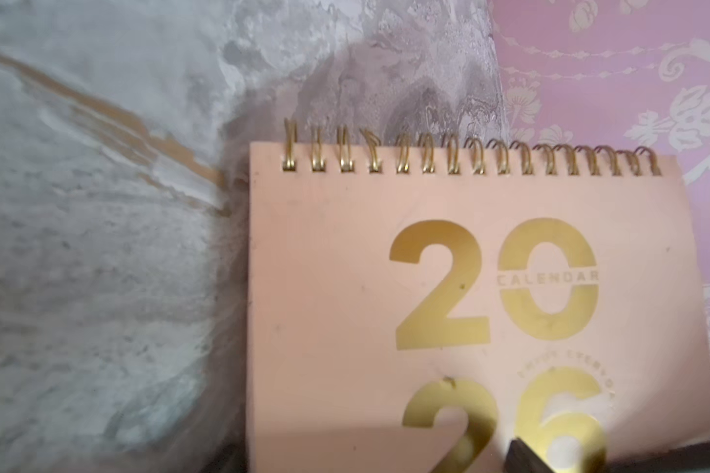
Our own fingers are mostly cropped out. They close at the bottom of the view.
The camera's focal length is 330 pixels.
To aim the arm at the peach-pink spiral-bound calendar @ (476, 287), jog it 3 cm right and 4 cm up.
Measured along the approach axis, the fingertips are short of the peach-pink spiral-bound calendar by 3 cm.
